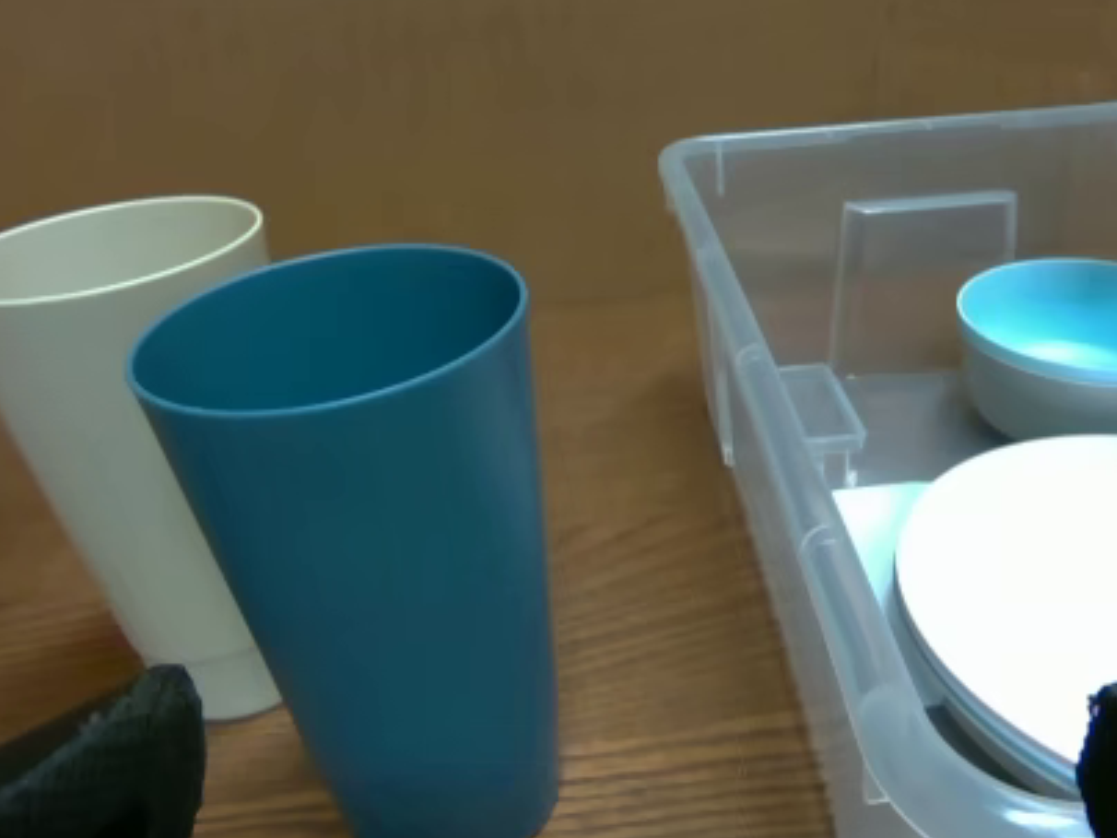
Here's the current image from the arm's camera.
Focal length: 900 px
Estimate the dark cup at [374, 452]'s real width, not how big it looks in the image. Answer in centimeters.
7.4 centimeters
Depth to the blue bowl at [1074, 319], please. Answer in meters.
0.439 meters
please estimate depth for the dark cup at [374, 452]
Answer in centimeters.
17.6 centimeters
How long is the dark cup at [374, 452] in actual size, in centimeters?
17.5 centimeters
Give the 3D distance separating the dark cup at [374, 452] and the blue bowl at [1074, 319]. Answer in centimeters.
37.4 centimeters
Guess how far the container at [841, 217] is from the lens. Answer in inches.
18.0 inches
